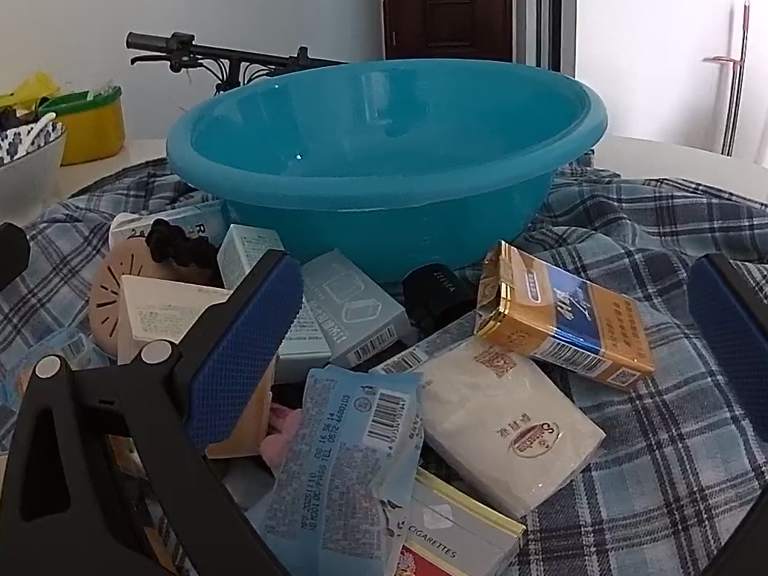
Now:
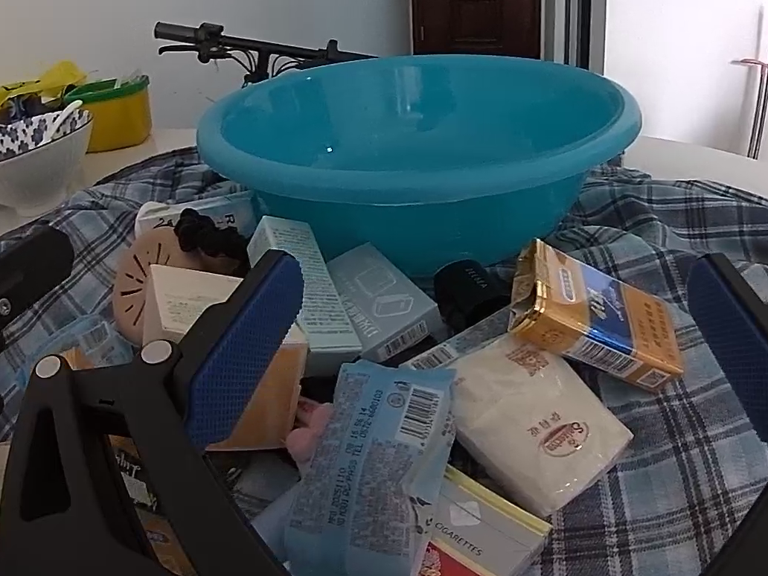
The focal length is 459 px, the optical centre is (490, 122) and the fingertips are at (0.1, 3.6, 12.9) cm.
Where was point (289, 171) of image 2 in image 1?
[259, 180]
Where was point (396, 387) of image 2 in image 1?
[363, 391]
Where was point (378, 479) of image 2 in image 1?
[347, 483]
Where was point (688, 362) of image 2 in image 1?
[660, 360]
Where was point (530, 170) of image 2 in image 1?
[497, 172]
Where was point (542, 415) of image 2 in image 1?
[512, 417]
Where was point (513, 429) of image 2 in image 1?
[482, 430]
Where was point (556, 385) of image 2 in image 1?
[524, 386]
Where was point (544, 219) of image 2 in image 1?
[511, 221]
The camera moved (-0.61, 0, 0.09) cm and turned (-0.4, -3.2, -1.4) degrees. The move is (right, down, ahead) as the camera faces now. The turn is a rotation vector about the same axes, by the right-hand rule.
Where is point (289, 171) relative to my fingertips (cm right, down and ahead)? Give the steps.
Same point in image 1: (259, 180)
Lens distortion: too large to triangulate
Depth by eye ≈ 21.5 cm
Right of the camera ≈ -10.2 cm
Down from the camera ≈ 2.5 cm
Offset = (right, down, depth) - fingertips = (-10.2, 2.5, 21.5) - (0.1, 3.6, 12.9) = (-10.3, -1.1, 8.6) cm
Between the fingers? no
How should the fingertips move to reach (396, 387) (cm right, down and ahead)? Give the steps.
Same point in image 1: (363, 391)
Lens distortion: too large to triangulate
Depth by eye ≈ 13.5 cm
Right of the camera ≈ -3.2 cm
Down from the camera ≈ 9.0 cm
Offset = (right, down, depth) - fingertips = (-3.2, 9.0, 13.5) - (0.1, 3.6, 12.9) = (-3.3, 5.4, 0.6) cm
Between the fingers? no
